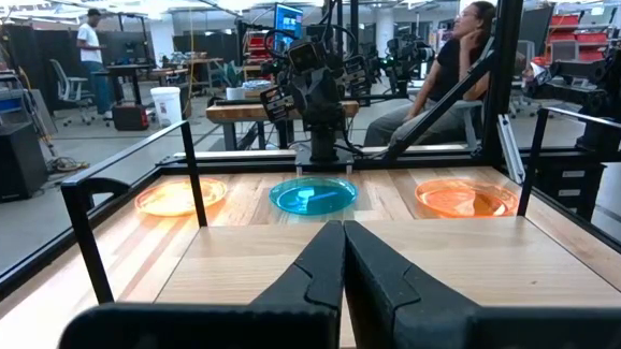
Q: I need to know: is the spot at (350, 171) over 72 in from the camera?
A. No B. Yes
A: A.
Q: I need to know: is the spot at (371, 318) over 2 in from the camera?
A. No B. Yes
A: B.
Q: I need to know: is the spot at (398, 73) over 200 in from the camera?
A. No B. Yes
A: A.
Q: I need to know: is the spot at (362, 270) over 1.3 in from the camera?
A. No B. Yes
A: B.
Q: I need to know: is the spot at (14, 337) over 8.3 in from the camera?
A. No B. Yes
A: B.
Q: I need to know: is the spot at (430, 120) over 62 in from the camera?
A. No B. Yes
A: A.
